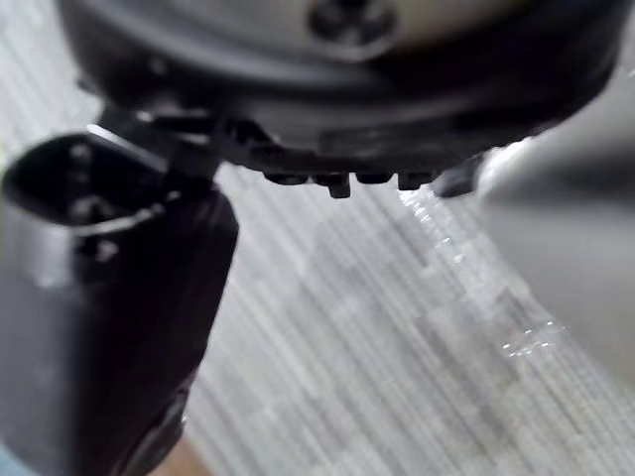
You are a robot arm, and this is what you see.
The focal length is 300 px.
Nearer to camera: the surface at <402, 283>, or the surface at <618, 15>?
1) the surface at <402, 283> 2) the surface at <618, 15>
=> 2)
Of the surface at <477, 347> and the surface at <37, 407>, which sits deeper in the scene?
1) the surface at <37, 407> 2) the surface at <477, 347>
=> 2)
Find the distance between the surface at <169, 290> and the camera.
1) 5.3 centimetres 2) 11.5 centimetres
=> 1)
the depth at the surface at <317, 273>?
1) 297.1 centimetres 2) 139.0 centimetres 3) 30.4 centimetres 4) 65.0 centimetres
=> 4)
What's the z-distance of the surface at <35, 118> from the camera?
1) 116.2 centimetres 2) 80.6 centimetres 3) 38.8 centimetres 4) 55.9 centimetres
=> 2)
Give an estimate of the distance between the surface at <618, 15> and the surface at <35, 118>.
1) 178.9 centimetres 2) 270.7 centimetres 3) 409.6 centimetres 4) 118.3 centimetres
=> 4)
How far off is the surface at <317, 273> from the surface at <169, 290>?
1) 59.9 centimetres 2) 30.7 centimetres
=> 1)
